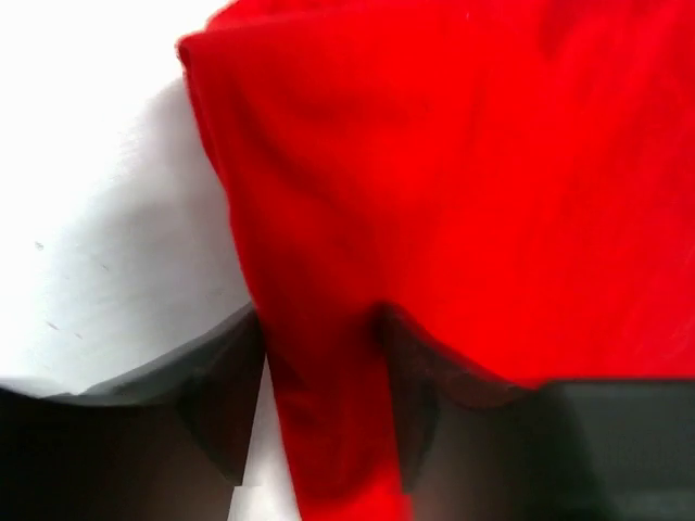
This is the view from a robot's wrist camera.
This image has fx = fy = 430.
<question>Distance between the red cloth near [456, 197] and the surface at [154, 417] please
Use centimeters.</question>
<answer>11.9</answer>
<question>What's the range from the camera to the red cloth near [456, 197]? Use centimeters.</question>
<answer>14.9</answer>
<question>So how far is the surface at [282, 26] from the surface at [479, 22]? Use centimeters.</question>
<answer>6.4</answer>
<question>How far is the surface at [417, 56] from the surface at [597, 335]? Use centimeters.</question>
<answer>15.0</answer>
